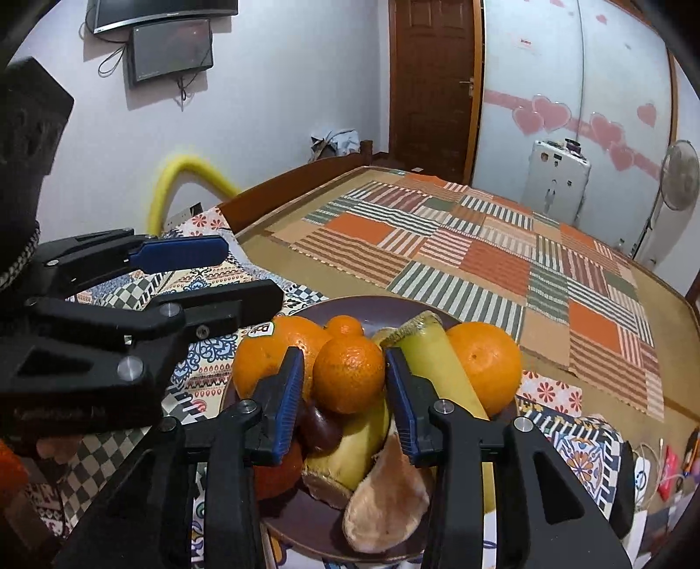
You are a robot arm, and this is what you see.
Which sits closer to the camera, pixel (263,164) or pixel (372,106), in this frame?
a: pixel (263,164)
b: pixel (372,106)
a
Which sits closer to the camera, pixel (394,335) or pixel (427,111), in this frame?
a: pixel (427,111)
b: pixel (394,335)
b
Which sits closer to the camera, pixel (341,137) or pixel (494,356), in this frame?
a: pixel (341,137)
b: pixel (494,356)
b
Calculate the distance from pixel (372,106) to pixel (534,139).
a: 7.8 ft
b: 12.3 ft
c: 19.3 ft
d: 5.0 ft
d
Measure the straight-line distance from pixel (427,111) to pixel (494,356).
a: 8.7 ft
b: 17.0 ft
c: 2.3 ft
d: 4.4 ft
a
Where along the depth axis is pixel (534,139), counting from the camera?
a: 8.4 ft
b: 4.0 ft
b
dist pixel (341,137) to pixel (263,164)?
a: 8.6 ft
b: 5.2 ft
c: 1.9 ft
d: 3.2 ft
c
